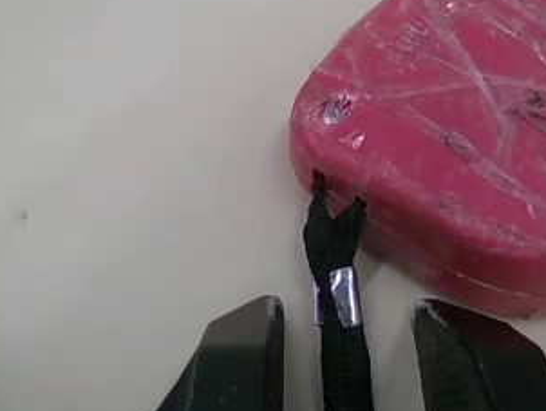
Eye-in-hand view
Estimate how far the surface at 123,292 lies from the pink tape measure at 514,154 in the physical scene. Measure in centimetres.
about 6 cm
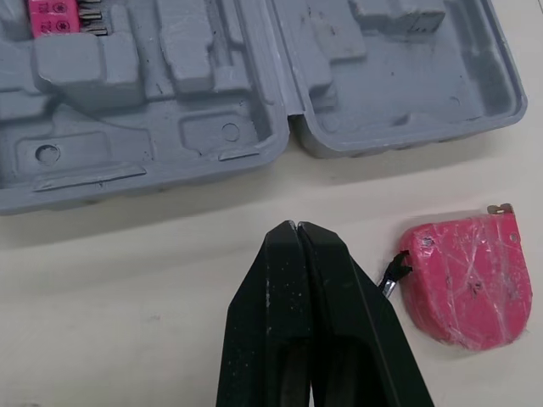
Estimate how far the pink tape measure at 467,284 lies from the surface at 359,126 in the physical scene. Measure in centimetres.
about 9 cm
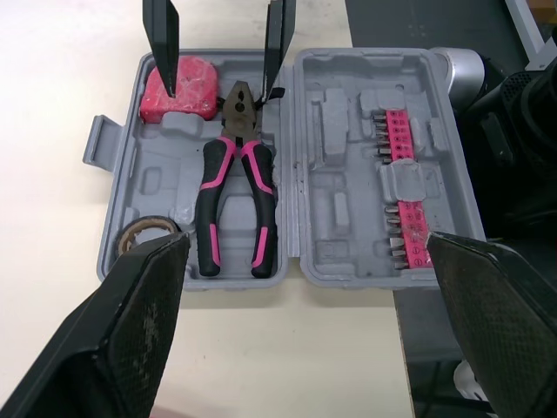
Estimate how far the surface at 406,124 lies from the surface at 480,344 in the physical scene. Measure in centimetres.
about 21 cm
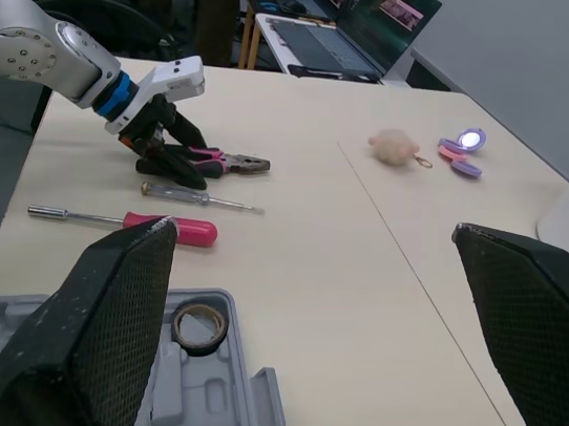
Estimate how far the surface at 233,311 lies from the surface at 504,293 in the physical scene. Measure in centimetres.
about 26 cm
